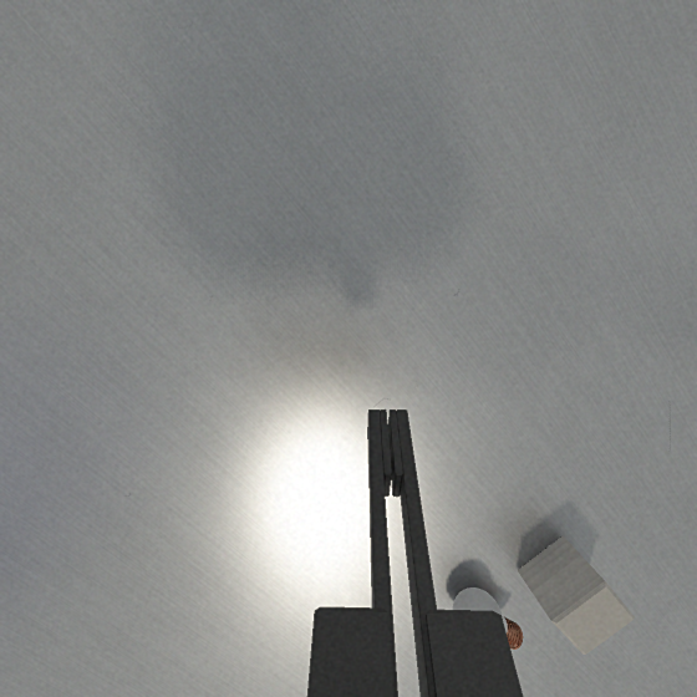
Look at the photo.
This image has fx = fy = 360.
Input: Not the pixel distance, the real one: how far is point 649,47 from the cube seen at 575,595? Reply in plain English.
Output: It comes to 22.8 centimeters.
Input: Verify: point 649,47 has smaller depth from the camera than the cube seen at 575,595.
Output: Yep.
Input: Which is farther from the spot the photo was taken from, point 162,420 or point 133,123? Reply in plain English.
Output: point 162,420
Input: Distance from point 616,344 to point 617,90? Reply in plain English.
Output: It's about 10.3 centimeters.
